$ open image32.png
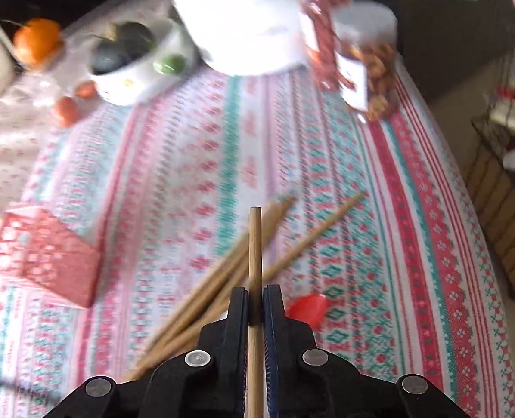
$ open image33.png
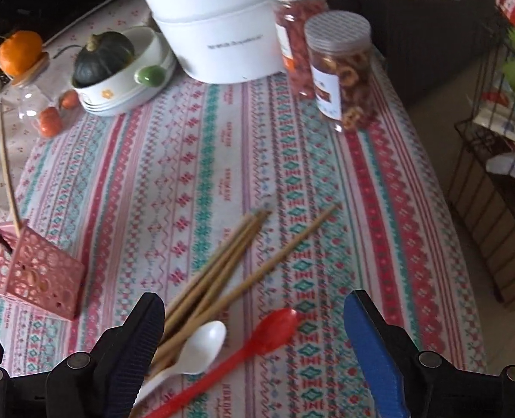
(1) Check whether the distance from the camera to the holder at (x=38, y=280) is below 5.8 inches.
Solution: No.
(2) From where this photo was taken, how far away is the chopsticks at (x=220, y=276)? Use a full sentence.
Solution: The camera sees the chopsticks at (x=220, y=276) at a depth of 10.7 inches.
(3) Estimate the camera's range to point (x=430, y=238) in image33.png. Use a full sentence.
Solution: Looking through the camera, point (x=430, y=238) in image33.png is about 9.5 inches away.
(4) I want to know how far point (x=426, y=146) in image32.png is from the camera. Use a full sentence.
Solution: Point (x=426, y=146) in image32.png sits 11.3 inches from the camera.
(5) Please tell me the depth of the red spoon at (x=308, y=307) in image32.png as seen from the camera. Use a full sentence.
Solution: From the lens, the red spoon at (x=308, y=307) in image32.png is about 9.1 inches away.
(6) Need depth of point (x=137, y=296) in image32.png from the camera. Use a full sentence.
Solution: Point (x=137, y=296) in image32.png sits 11.0 inches from the camera.
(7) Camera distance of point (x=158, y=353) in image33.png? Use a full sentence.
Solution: Point (x=158, y=353) in image33.png has a depth from the camera of 9.4 inches.
